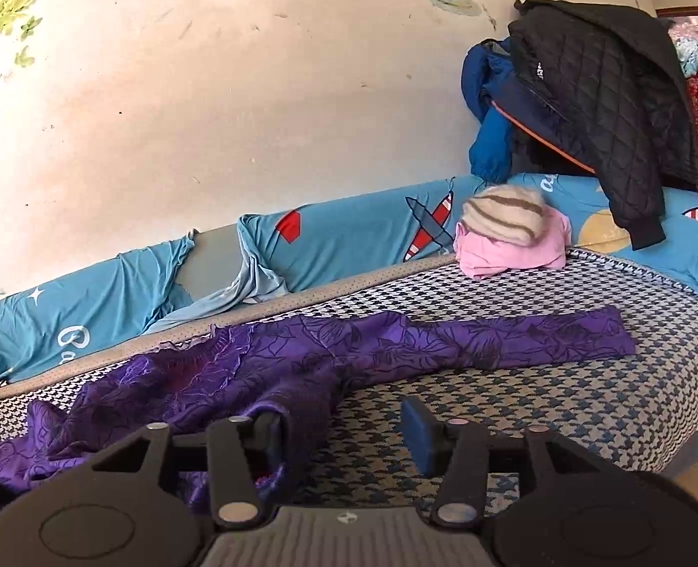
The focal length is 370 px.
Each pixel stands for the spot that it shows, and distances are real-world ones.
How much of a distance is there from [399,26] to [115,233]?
82.2cm

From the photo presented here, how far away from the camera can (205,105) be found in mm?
674

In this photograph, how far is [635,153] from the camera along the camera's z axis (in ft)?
1.463

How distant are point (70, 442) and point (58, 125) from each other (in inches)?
25.88

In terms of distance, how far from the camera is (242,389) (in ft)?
1.284

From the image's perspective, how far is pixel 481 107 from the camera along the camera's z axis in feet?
2.731

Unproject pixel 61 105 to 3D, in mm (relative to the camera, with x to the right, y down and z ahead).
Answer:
(-603, -397, 545)

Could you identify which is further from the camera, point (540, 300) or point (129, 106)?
point (129, 106)

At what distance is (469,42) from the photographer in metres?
0.849

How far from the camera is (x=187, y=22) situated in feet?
1.990

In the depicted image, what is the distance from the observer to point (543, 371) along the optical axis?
0.363 m

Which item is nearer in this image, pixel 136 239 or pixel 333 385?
pixel 333 385

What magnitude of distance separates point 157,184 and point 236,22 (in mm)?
400

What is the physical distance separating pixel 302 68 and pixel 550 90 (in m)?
0.525

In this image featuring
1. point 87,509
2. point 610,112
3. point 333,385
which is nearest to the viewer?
point 87,509

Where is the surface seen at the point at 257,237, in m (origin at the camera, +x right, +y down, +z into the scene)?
(-0.172, -0.088, 0.686)

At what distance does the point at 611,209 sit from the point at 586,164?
0.137 m

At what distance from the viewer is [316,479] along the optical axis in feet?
0.937

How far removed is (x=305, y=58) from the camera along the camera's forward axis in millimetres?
722

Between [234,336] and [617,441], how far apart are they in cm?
52.2

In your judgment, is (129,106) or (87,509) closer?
(87,509)

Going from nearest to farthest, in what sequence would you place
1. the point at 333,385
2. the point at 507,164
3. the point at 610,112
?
the point at 333,385 < the point at 610,112 < the point at 507,164

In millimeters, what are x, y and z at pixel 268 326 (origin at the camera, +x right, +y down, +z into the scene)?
(-118, 62, 535)
